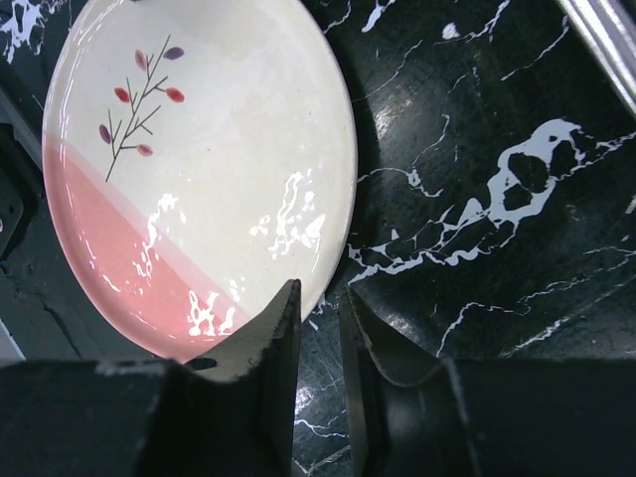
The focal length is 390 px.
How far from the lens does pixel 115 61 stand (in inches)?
8.47

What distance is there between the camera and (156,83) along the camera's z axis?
8.12 inches

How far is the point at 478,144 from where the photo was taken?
0.153m

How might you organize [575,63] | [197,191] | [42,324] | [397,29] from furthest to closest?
1. [42,324]
2. [197,191]
3. [397,29]
4. [575,63]

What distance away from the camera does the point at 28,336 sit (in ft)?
0.977

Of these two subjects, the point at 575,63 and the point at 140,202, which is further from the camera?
the point at 140,202

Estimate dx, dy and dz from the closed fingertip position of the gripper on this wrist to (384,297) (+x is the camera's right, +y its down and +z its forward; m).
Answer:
(0.030, 0.006, 0.029)

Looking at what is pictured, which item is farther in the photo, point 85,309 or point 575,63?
point 85,309

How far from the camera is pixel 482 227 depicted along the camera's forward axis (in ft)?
0.513

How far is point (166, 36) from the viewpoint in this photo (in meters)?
0.199

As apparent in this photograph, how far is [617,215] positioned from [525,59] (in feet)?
0.215

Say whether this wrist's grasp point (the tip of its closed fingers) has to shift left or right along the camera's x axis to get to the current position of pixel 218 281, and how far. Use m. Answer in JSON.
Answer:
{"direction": "left", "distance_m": 0.054}

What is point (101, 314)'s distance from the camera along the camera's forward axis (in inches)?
9.49

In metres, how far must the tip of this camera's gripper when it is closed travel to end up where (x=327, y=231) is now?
0.038

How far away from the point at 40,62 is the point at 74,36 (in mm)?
55

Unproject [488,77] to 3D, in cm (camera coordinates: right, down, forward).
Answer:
(6.4, -6.3, 14.8)

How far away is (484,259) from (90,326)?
256mm

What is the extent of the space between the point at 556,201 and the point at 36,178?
0.321 metres

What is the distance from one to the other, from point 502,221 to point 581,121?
0.044 meters

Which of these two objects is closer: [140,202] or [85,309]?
[140,202]

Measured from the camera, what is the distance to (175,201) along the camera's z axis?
0.214 meters

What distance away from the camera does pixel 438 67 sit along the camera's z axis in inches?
6.08

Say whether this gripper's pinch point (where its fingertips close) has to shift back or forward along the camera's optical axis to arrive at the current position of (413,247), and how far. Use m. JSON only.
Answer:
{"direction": "forward", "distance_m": 0.020}

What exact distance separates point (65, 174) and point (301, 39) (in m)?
0.179

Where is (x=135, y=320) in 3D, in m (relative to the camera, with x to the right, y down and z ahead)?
(-0.115, 0.048, 0.239)

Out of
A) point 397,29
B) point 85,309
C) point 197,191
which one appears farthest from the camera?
point 85,309

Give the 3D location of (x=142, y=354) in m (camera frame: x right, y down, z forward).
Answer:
(-0.116, 0.072, 0.249)
